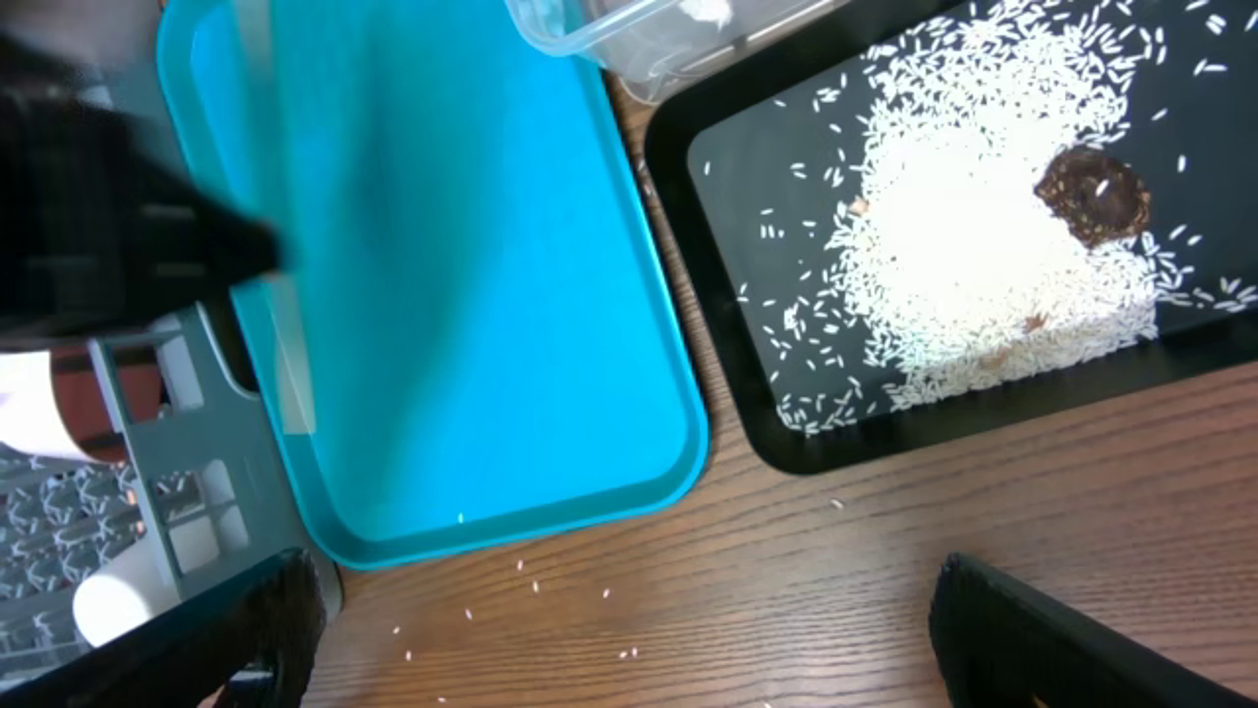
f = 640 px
Input: I'd like the real length of the brown food scrap seen at x=1093, y=193, please.
A) 2.2 cm
B) 18.4 cm
C) 4.5 cm
D) 9.1 cm
Output: C
